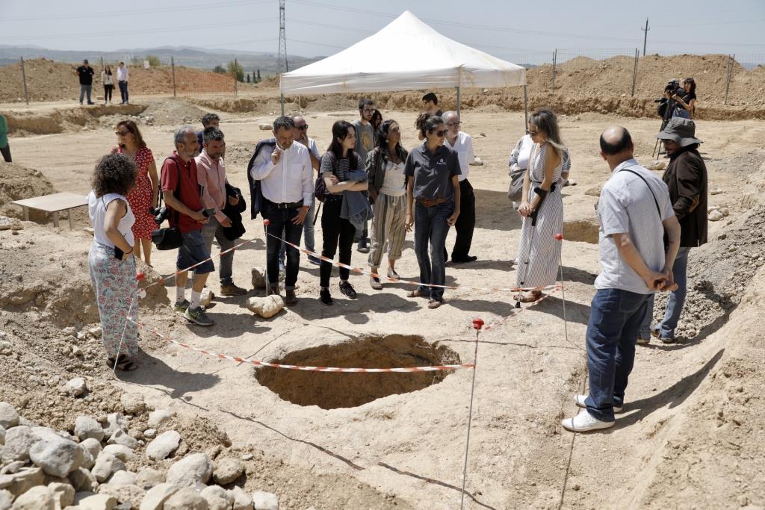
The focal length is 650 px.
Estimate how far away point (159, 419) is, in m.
4.418
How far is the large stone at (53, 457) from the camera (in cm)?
337.9
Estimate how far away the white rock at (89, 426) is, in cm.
408.2
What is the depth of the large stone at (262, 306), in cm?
634.0
